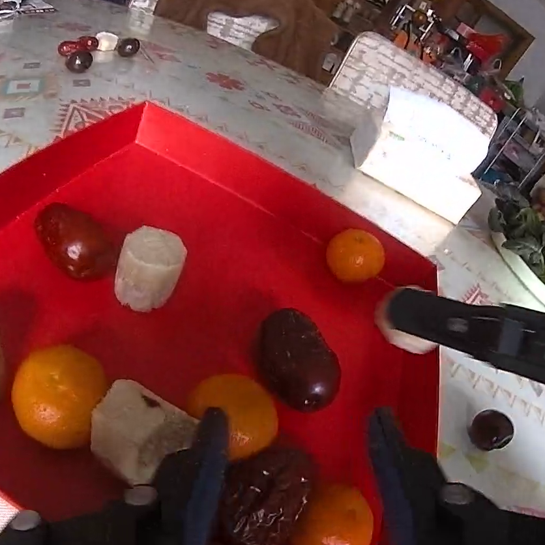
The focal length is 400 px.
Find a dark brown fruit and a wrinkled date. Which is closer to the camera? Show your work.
Dark brown fruit: at (298, 366), depth ≈ 16.4 cm
Wrinkled date: at (266, 493), depth ≈ 12.0 cm
Comparison: 12.0 < 16.4
Answer: wrinkled date
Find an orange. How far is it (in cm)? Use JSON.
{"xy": [59, 384], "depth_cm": 10.8}
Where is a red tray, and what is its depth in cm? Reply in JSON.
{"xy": [255, 231], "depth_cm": 24.9}
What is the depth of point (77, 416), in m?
0.108
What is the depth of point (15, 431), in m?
0.113
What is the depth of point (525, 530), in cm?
6.4
